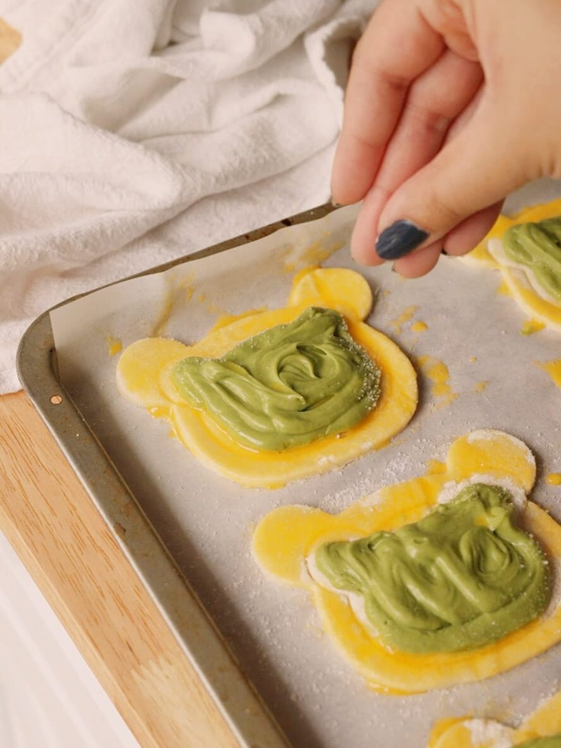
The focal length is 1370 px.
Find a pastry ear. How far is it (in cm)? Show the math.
Pixel: (492, 458)
Endpoints: (450, 450), (535, 465)
Size in pixels = √((535 − 450)² + (465 − 450)²) = 86 px
Actual size ≈ 2.7 cm
Distance = focal length × actual size ÷ size in pixels = 1370 × 2.7 ÷ 86 = 43.0 cm
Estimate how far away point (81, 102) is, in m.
0.494
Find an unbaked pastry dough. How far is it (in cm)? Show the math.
Pixel: (294, 460)
Endpoints: (130, 400), (413, 369)
Size in pixels = √((413 − 130)² + (400 − 369)²) = 285 px
Actual size ≈ 9.1 cm
Distance = focal length × actual size ÷ size in pixels = 1370 × 9.1 ÷ 285 = 43.7 cm
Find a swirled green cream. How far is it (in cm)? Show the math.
Pixel: (445, 575)
Endpoints: (335, 586), (546, 564)
Size in pixels = √((546 − 335)² + (586 − 564)²) = 212 px
Actual size ≈ 6.0 cm
Distance = focal length × actual size ÷ size in pixels = 1370 × 6.0 ÷ 212 = 38.8 cm
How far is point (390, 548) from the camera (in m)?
0.389
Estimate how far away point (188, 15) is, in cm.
51.3
